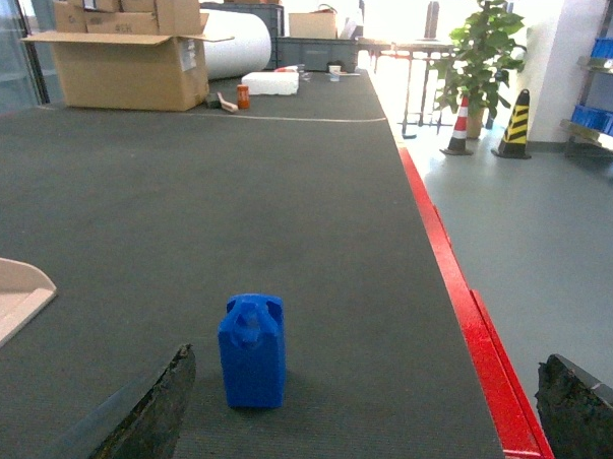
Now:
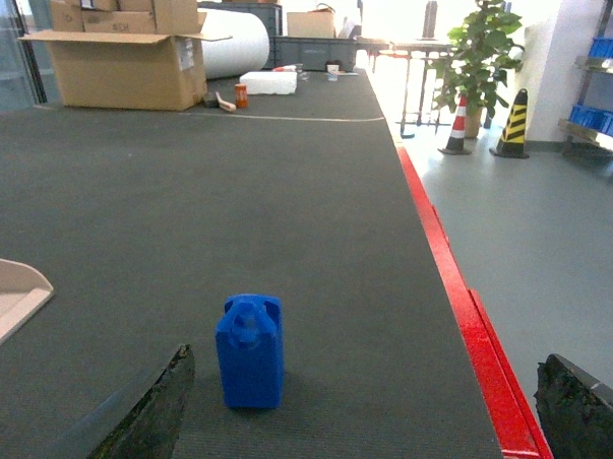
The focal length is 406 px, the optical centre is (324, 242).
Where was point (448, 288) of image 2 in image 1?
[450, 289]
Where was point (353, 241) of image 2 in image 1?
[354, 241]
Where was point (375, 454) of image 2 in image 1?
[377, 454]
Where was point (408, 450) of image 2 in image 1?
[409, 450]
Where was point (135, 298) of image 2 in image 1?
[138, 297]
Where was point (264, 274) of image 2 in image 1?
[266, 274]
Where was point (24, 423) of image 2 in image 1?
[28, 422]
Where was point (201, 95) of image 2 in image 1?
[203, 96]
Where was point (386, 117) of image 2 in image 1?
[388, 117]
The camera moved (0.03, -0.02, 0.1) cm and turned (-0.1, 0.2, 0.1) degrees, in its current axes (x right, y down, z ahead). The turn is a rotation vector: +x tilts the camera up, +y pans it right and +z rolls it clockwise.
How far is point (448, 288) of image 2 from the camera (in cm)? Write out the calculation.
Match in image 1: (450, 289)
Lens distortion: small
Without the rotation = (450, 289) rotated by (0.1, -0.2, -0.1) degrees = (449, 288)
Disparity in x = 449 − 448 = 1 px, too small to triangulate
Estimated depth ≈ 48.6 cm
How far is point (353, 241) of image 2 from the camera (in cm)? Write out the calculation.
Match in image 1: (354, 241)
Lens distortion: small
Without the rotation = (354, 241) rotated by (0.1, -0.2, -0.1) degrees = (353, 240)
Disparity in y = 240 − 241 = -1 px, too small to triangulate
Estimated depth ≈ 59.2 cm
